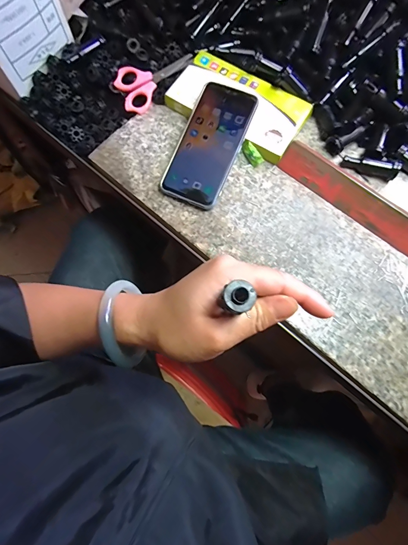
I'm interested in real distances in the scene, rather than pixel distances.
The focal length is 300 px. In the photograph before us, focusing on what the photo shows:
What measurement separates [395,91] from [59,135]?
438 millimetres

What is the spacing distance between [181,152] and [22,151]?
0.96 meters

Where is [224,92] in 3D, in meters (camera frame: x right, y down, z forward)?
(0.026, -0.232, 0.393)

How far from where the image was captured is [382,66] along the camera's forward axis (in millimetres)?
392

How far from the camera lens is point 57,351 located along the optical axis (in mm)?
268

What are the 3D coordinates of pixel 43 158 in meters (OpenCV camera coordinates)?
(-0.591, -0.421, 1.125)

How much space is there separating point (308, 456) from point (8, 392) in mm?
410

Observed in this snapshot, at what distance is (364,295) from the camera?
356 mm

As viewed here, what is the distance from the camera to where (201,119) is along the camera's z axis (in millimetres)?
389

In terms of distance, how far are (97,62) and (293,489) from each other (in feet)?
2.16

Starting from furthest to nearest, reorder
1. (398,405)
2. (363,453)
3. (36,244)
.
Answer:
(36,244) → (363,453) → (398,405)

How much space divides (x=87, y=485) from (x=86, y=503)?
0.01 meters

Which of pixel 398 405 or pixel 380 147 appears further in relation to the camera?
pixel 380 147

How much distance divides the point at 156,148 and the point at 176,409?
0.35m

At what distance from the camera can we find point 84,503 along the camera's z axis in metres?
0.21

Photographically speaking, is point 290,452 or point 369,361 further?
point 290,452

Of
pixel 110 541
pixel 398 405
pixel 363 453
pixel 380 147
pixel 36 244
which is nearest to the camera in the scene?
pixel 110 541

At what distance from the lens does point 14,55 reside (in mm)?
385

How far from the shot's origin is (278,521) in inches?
16.43

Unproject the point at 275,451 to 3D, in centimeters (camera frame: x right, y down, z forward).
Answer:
(10.8, 26.9, 45.9)

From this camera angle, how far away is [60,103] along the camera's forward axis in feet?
1.40

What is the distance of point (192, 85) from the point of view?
1.366 feet

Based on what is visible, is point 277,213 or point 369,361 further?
point 277,213
